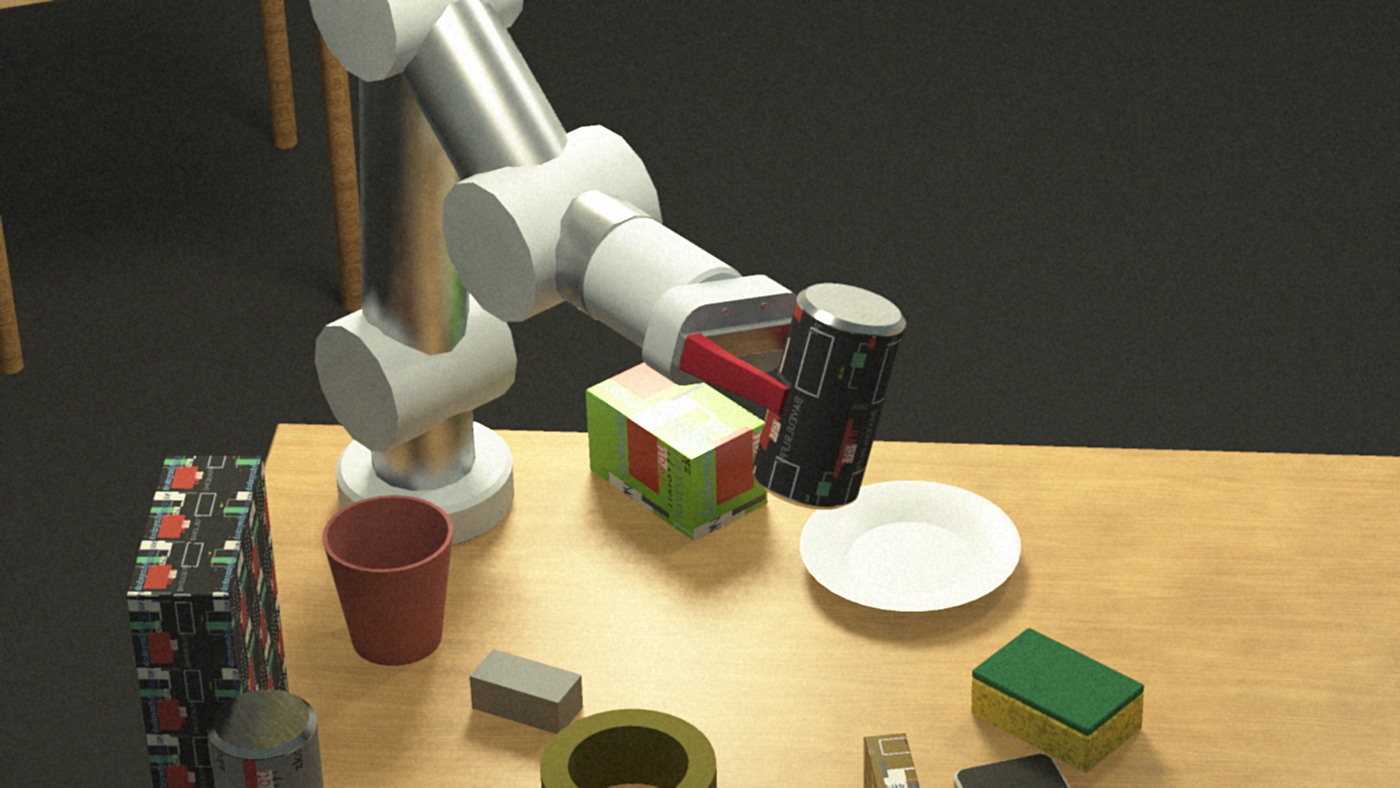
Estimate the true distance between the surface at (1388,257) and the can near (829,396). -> 201 centimetres
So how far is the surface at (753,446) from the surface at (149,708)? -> 51 centimetres
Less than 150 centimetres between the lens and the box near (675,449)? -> nope
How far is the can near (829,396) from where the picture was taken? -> 211 centimetres
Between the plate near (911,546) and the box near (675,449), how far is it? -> 18 centimetres
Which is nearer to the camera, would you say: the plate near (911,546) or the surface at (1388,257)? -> the plate near (911,546)
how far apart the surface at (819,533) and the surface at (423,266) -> 34 centimetres
